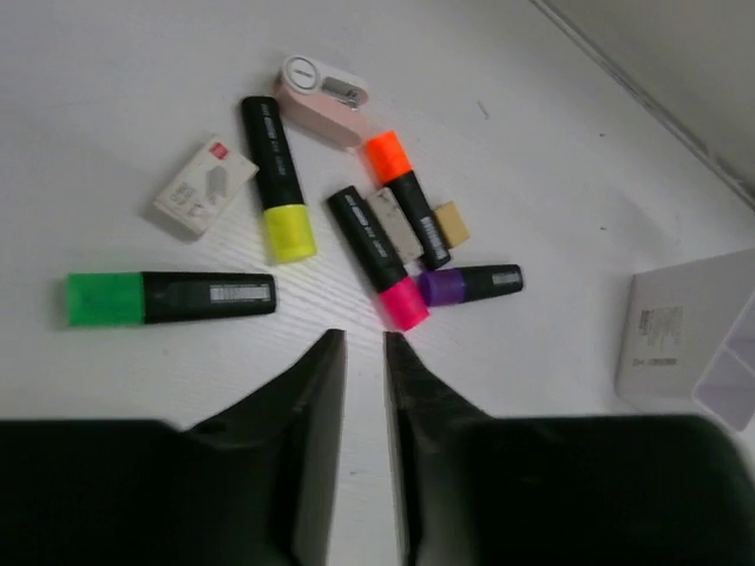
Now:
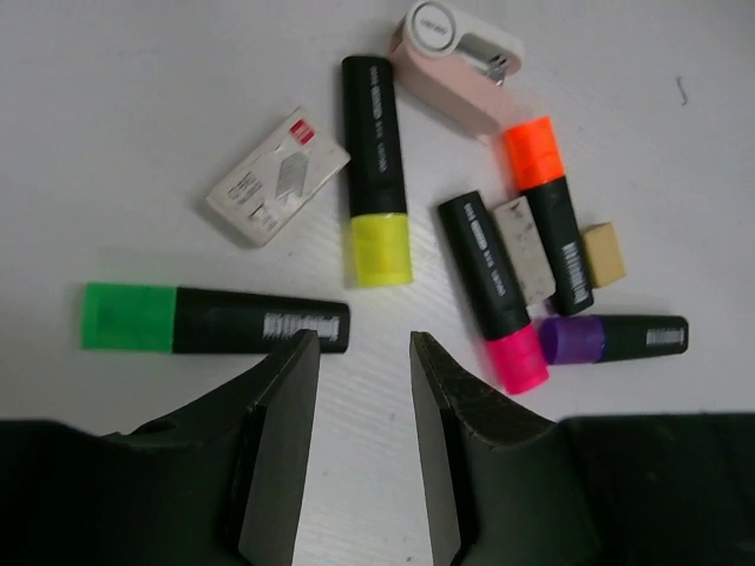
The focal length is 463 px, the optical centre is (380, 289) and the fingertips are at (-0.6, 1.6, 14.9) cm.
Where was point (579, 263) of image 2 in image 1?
[435, 231]
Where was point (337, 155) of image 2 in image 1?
[247, 165]
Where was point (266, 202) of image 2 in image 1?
[200, 202]
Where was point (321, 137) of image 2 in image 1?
[233, 154]
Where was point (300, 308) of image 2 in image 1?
[236, 280]
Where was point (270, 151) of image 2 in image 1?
[197, 166]
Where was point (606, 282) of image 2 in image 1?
[457, 243]
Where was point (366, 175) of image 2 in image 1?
[270, 178]
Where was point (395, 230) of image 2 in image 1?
[298, 217]
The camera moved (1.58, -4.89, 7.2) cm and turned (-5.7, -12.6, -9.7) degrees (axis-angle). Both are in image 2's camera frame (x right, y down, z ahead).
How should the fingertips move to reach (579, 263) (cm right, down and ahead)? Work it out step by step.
Same point in image 1: (435, 231)
Lens distortion: small
With the camera's turn undone = (435, 231) rotated by (5.7, 12.6, 9.7) degrees = (558, 199)
Shift in y = 199 - 263 = -64 px
Pixels from centre = 199 - 289 = -90 px
Depth = (focal length * move down - pixels from centre * move ahead) / shift = (463 * (-4.89) - (-90) * 7.2) / (-64) = (-2264.07 - (-648)) / (-64) = -1616.07 / (-64) = 25.3 cm
Right of the camera = (x - centre x) * depth / focal length = (579 - 380) * 25.3 / 463 = 10.9 cm
Down from the camera = (y - centre y) * depth / focal length = (263 - 289) * 25.3 / 463 = -1.4 cm
From the fingertips = (right, down, depth) - fingertips = (10.9, -1.4, 25.3) - (-0.6, 1.6, 14.9) = (11.5, -3.0, 10.4) cm
Would the fingertips close on that exact spot? no
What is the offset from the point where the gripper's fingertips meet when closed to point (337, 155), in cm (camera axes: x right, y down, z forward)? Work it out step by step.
Same point in image 1: (247, 165)
Lens distortion: small
With the camera's turn undone = (247, 165) rotated by (5.7, 12.6, 9.7) degrees = (376, 107)
Shift in y = 107 - 155 = -48 px
Pixels from centre = 107 - 289 = -182 px
Depth = (focal length * move down - pixels from centre * move ahead) / shift = (463 * (-4.89) - (-182) * 7.2) / (-48) = (-2264.07 - (-1310.4)) / (-48) = -953.67 / (-48) = 19.9 cm
Right of the camera = (x - centre x) * depth / focal length = (337 - 380) * 19.9 / 463 = -1.8 cm
Down from the camera = (y - centre y) * depth / focal length = (155 - 289) * 19.9 / 463 = -5.8 cm
From the fingertips = (right, down, depth) - fingertips = (-1.8, -5.8, 19.9) - (-0.6, 1.6, 14.9) = (-1.2, -7.4, 5.0) cm
Would the fingertips close on that exact spot? no
